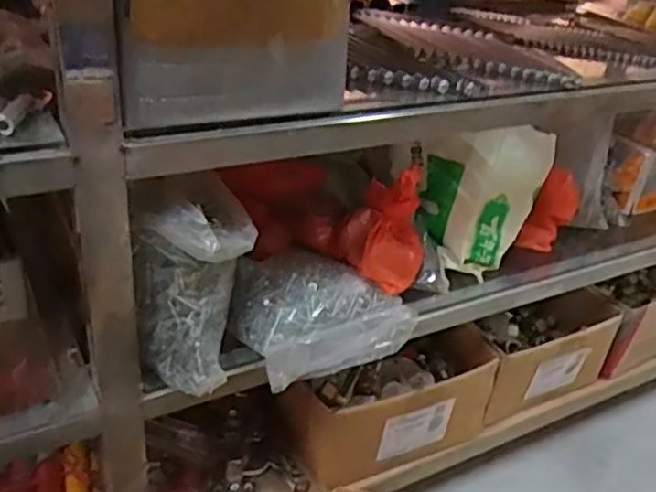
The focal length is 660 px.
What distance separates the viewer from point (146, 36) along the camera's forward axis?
368 millimetres

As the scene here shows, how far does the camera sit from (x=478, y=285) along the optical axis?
0.683 m

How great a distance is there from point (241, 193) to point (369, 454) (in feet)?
1.054

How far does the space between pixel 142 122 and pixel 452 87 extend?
250mm

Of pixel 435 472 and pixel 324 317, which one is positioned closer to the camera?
pixel 324 317

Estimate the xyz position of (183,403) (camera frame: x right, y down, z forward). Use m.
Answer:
(-0.115, 0.126, 0.528)

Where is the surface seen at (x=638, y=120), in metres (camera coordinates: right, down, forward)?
(0.412, -0.167, 0.879)

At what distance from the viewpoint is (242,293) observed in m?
0.574

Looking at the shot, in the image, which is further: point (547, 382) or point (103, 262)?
point (547, 382)

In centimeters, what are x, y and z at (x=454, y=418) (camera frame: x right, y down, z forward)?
(14.5, 19.8, 76.0)

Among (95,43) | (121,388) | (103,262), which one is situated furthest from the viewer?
(121,388)

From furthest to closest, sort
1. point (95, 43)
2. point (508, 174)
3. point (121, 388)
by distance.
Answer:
1. point (508, 174)
2. point (121, 388)
3. point (95, 43)

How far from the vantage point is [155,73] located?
38.3 centimetres

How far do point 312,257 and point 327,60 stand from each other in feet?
0.812

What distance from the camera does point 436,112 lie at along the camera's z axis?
1.695ft

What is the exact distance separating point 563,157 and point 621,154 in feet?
0.394

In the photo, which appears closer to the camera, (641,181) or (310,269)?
(310,269)

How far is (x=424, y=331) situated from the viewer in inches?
24.58

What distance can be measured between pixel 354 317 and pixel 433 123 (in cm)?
18.5

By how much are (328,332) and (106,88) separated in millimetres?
286

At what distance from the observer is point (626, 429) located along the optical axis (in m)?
0.998

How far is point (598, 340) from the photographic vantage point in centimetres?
83.4

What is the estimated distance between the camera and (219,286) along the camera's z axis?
50.7 cm
